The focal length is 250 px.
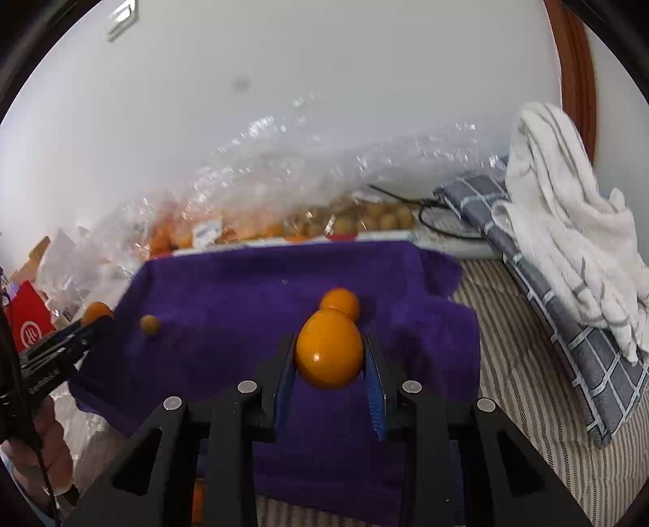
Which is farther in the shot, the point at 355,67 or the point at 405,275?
the point at 355,67

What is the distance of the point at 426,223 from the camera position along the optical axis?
0.842ft

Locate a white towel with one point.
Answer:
(568, 227)

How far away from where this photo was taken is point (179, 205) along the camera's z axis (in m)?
0.345

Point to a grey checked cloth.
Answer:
(588,357)

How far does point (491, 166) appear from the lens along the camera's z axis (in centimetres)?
17.3

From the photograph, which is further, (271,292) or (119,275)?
(119,275)

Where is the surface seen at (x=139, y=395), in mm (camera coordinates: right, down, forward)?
(-178, 111, 163)

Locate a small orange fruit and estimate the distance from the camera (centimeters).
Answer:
[340, 302], 18.5 centimeters

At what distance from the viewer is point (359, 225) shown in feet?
0.941

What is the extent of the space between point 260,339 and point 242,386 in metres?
0.129

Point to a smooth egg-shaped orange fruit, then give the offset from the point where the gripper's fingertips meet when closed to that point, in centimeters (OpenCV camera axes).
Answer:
(329,353), offset (-0.1, -0.5, -3.0)

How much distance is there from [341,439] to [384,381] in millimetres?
81

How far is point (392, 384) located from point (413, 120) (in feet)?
1.054

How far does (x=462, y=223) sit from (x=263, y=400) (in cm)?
26.3

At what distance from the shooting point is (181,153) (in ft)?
1.090

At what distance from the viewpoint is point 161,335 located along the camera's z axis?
0.216 metres

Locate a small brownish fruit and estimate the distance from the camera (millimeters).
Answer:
(149, 324), 207 millimeters

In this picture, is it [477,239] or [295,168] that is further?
[295,168]

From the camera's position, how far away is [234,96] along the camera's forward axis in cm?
27.8

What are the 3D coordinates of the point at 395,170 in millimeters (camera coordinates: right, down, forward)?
(69, -112, 241)

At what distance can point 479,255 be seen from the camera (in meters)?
0.231
